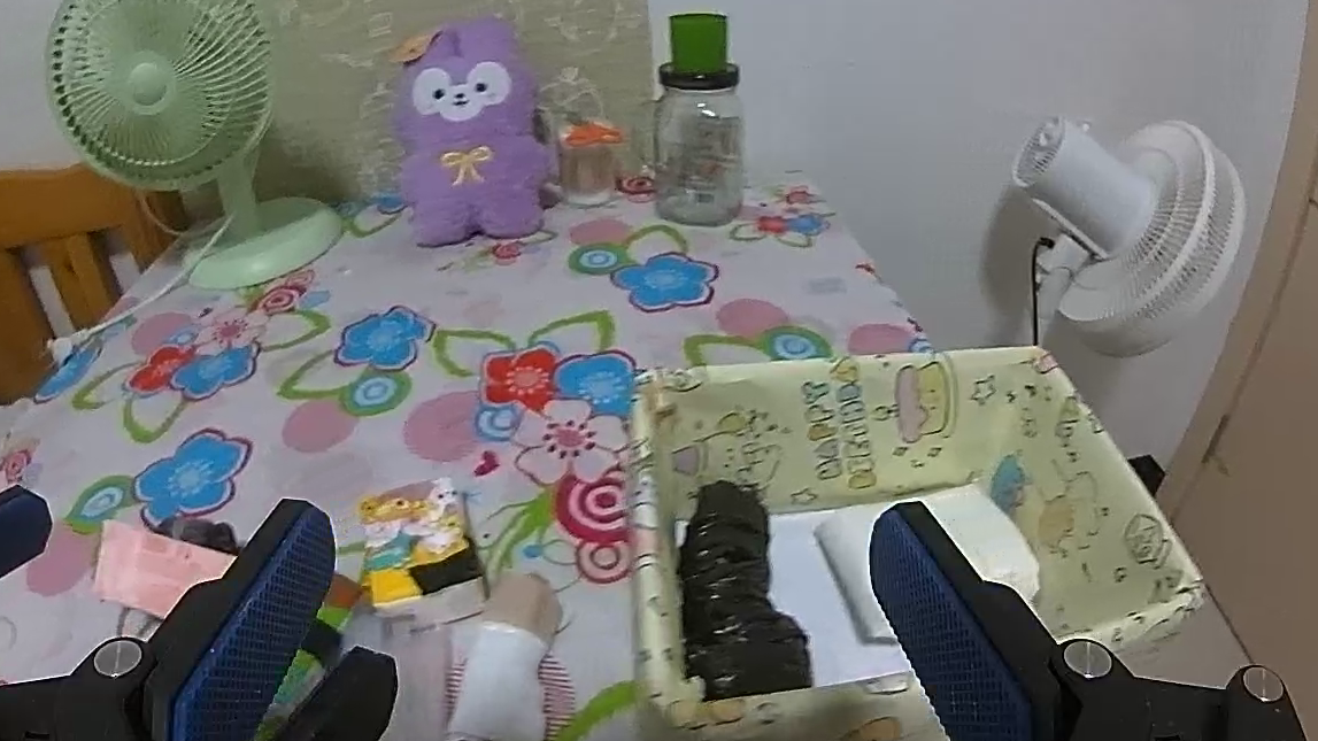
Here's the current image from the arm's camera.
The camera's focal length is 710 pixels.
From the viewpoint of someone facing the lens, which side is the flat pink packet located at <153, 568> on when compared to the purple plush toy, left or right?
right
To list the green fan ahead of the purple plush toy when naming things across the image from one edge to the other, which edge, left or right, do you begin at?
left
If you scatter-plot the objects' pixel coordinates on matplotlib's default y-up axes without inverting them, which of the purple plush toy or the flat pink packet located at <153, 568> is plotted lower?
the purple plush toy
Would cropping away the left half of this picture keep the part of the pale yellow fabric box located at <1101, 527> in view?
yes
